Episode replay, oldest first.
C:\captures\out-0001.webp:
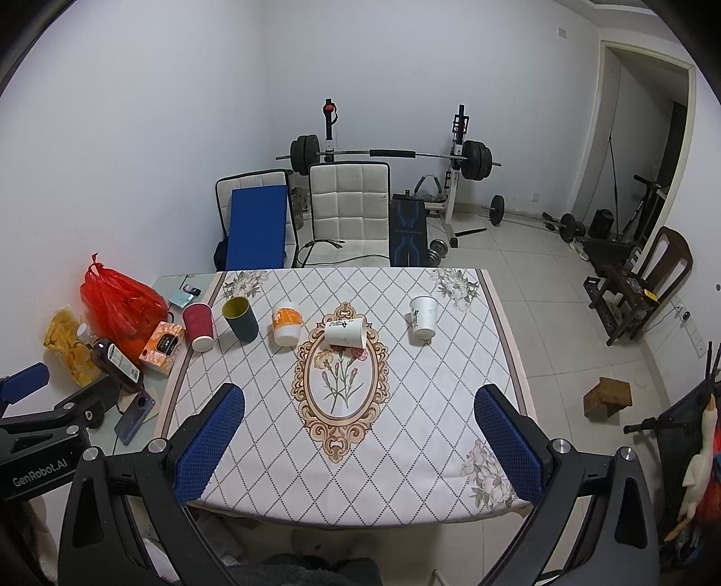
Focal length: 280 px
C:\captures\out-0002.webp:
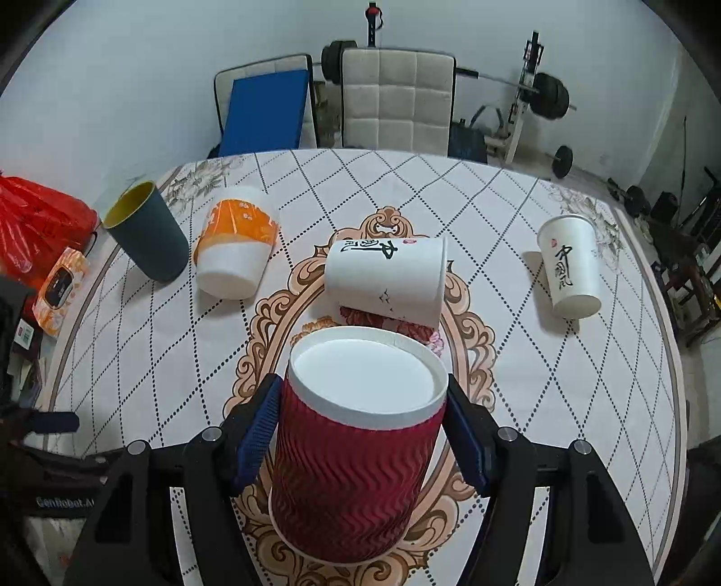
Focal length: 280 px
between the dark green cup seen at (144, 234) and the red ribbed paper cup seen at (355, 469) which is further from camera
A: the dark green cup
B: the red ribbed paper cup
A: the dark green cup

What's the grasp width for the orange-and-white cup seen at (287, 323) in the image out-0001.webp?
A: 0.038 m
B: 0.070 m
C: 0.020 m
B: 0.070 m

